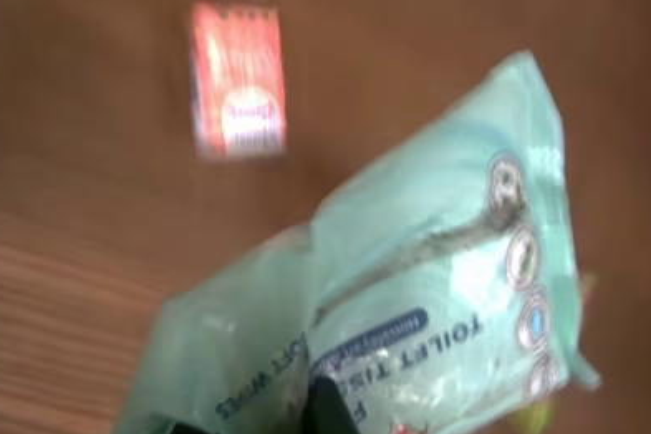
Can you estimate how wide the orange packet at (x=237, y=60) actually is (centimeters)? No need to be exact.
5cm

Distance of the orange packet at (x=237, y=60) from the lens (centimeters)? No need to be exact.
32cm

